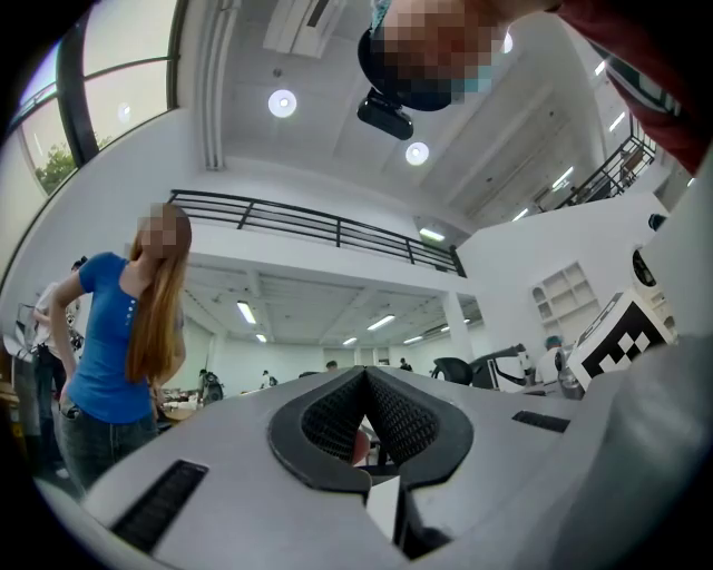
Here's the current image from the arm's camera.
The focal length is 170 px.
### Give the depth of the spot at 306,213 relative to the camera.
It's about 2.62 metres away.

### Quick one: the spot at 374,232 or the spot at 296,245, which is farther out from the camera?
The spot at 374,232 is further away.

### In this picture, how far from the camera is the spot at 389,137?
3.35 metres, roughly.

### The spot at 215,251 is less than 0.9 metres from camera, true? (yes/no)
No.

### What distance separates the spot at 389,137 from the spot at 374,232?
~2.70 metres

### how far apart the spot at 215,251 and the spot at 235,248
Somewhere around 0.25 metres.

